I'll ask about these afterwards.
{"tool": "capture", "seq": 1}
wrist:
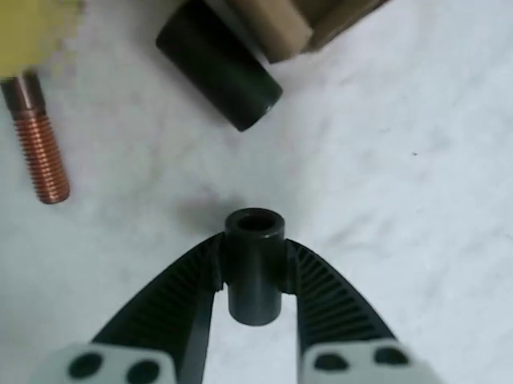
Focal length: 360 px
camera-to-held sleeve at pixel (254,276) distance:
11.0 cm.
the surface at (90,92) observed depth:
10.9 cm.
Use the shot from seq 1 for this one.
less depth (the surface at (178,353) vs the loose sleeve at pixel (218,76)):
The surface at (178,353).
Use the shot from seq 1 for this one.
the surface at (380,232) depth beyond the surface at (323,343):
5.3 cm.
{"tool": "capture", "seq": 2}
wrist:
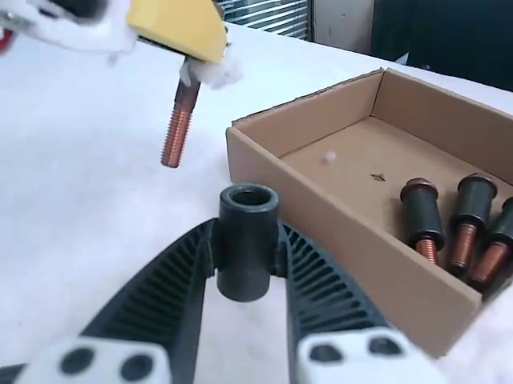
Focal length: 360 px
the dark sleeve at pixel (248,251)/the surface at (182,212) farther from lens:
The surface at (182,212).
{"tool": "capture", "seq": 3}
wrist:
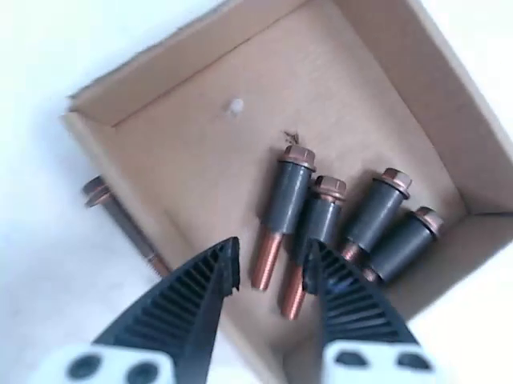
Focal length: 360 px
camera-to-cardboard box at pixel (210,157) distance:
20.1 cm.
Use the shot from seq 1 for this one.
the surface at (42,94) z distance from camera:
10.8 cm.
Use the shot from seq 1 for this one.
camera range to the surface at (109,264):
12.7 cm.
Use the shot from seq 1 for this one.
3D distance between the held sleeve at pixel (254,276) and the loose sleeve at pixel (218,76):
5.9 cm.
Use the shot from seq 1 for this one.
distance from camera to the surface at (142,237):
12.5 cm.
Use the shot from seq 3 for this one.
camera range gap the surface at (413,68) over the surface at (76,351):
12.0 cm.
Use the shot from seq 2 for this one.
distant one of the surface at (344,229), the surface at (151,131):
The surface at (151,131).
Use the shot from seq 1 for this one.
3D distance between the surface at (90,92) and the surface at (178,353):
7.8 cm.
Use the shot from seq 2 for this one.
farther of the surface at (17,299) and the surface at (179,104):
The surface at (17,299).
